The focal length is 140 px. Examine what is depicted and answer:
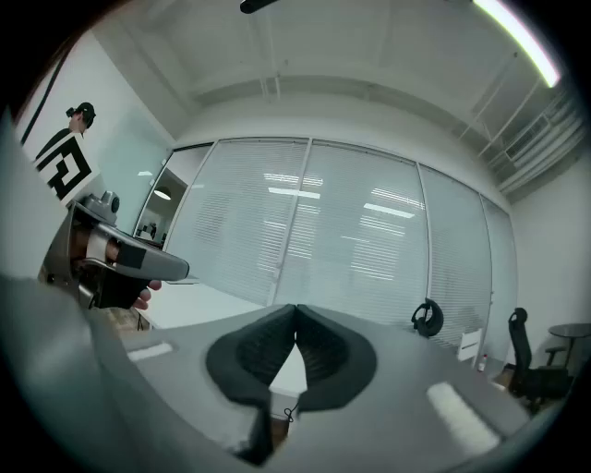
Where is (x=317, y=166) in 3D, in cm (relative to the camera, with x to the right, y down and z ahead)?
(18.5, -60.7, 114.9)

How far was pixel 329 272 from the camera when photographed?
0.90 metres

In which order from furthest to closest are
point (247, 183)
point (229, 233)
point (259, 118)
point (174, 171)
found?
1. point (174, 171)
2. point (259, 118)
3. point (247, 183)
4. point (229, 233)

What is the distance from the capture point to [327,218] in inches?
39.55

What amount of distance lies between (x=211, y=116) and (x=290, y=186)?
6.718 feet

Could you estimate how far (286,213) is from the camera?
1.04 meters

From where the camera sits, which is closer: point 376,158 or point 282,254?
point 282,254

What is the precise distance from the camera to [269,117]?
4.759 ft

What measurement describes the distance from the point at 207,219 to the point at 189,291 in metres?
0.65

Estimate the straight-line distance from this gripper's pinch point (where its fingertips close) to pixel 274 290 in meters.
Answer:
0.84

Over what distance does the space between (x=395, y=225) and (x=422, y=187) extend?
1.839 feet

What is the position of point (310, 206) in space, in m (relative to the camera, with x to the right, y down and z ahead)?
(0.110, -0.221, 1.041)

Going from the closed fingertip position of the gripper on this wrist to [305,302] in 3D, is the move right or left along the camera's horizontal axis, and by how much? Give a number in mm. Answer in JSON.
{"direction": "right", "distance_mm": 65}

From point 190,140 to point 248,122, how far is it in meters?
0.91

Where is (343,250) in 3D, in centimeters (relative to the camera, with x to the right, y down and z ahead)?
(32.9, 10.5, 92.9)

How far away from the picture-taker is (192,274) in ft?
3.14

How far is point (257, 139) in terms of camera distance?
1.33 meters

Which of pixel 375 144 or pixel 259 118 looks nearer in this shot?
pixel 375 144

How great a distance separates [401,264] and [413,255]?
5.43 inches

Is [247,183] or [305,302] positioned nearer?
[305,302]

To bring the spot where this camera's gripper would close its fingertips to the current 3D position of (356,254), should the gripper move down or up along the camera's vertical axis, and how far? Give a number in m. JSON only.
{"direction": "down", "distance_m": 0.077}

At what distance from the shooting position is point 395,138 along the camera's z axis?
123.2 centimetres

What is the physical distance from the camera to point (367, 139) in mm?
1236

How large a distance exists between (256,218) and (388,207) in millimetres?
1054

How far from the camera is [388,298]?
0.81 meters

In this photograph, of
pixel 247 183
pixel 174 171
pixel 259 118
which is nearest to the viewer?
pixel 247 183

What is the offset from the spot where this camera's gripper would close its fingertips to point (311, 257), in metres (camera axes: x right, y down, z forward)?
(0.112, 0.094, 0.830)
